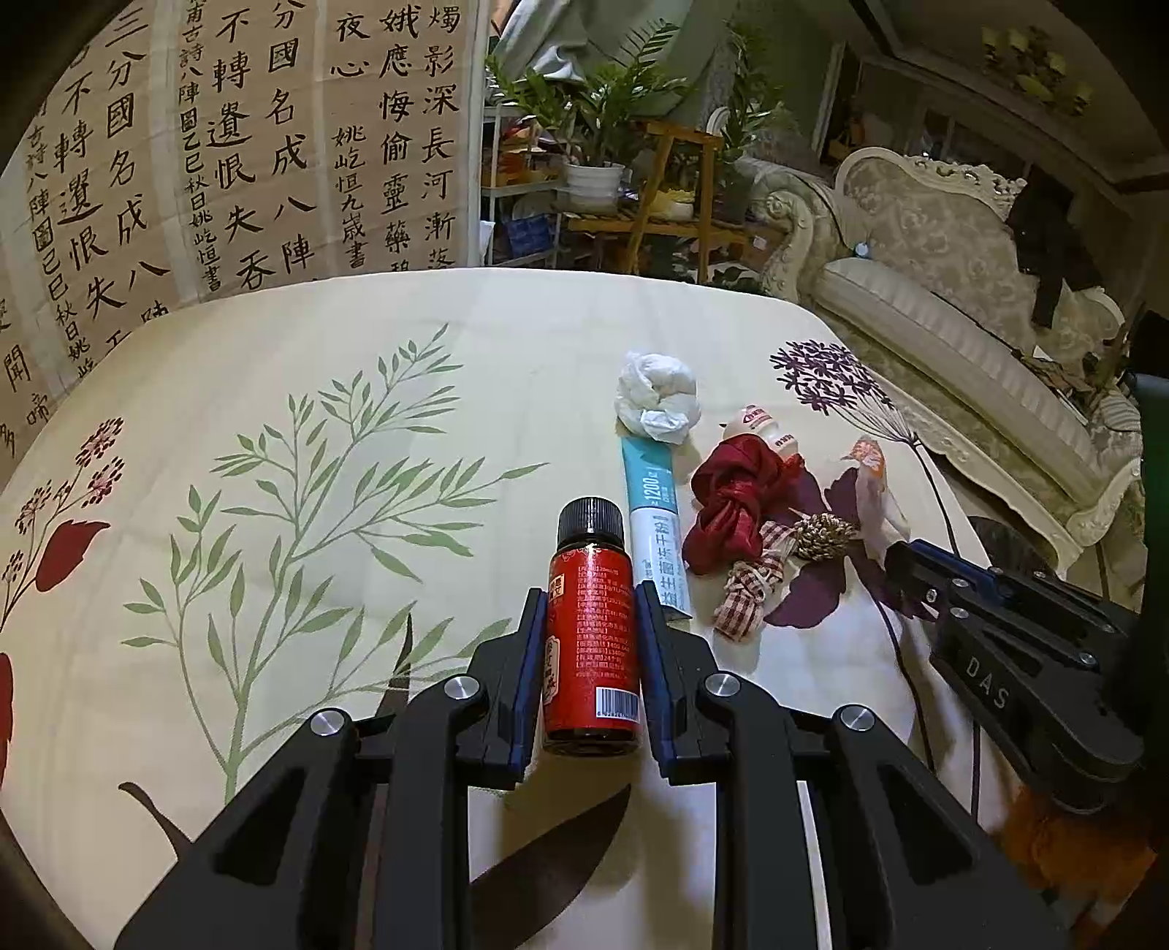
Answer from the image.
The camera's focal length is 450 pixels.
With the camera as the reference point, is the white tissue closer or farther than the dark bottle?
farther

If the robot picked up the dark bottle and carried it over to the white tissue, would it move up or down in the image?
up

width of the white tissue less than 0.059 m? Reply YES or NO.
YES

